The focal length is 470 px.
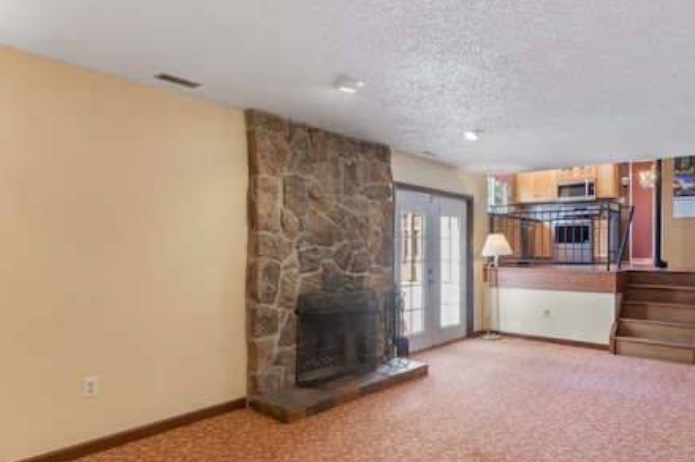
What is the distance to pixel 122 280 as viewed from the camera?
11.4 feet

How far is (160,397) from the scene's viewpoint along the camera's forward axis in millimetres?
3623

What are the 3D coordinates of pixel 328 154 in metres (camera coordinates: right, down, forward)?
(-0.17, -0.75, 4.74)

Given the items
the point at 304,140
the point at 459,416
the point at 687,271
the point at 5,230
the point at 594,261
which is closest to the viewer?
the point at 5,230

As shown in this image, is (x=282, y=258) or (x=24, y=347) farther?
(x=282, y=258)

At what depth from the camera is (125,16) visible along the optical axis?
2.60 m

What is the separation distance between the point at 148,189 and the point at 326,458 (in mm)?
2269

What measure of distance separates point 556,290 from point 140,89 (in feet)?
18.2

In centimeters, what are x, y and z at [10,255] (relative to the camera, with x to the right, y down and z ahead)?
(-198, 15, 304)

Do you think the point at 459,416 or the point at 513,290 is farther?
the point at 513,290

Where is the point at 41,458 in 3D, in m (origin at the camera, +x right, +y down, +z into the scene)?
(-1.86, 1.40, 3.06)

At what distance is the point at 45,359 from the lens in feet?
10.3

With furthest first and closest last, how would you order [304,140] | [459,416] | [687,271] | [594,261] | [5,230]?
[594,261] > [687,271] > [304,140] > [459,416] > [5,230]

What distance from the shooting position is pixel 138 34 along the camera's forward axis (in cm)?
280

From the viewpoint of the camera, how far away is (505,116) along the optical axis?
4.10 m

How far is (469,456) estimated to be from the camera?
2.94m

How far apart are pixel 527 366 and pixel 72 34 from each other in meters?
5.03

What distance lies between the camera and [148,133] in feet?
12.0

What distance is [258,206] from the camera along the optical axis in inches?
163

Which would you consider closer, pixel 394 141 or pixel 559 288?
pixel 394 141

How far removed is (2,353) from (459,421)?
120 inches

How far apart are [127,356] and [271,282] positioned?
4.01 ft

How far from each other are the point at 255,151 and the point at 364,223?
147 cm
